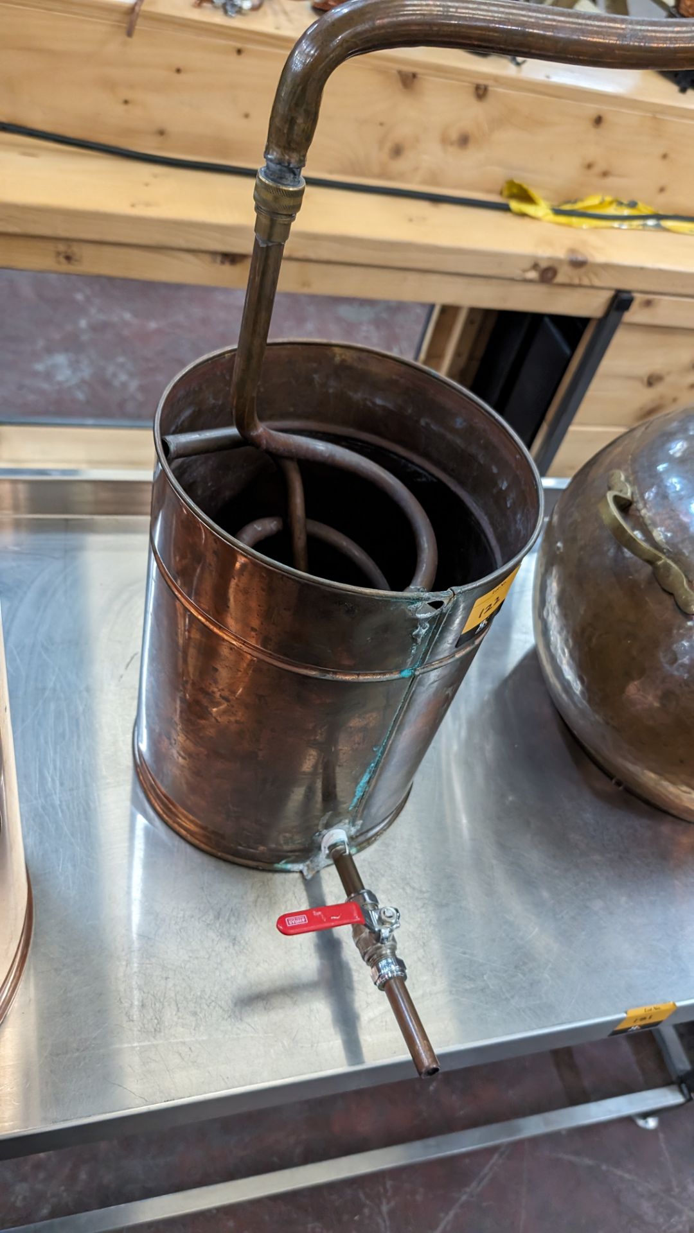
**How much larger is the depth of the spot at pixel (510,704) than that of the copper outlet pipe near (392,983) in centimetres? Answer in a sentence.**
Relative to the copper outlet pipe near (392,983), the spot at pixel (510,704) is further back by 31.9 centimeters.

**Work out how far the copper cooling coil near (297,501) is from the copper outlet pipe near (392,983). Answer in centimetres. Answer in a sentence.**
Between the copper cooling coil near (297,501) and the copper outlet pipe near (392,983), the distance is 38.3 centimeters.

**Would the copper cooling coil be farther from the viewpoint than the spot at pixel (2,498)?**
No

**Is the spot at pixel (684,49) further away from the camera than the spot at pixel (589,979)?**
No

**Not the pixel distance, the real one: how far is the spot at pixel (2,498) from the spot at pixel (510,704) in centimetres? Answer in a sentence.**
As the crow flies, the spot at pixel (2,498) to the spot at pixel (510,704) is 58.0 centimeters.

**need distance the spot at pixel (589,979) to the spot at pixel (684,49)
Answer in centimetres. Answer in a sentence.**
The straight-line distance between the spot at pixel (589,979) and the spot at pixel (684,49) is 73.8 centimeters.

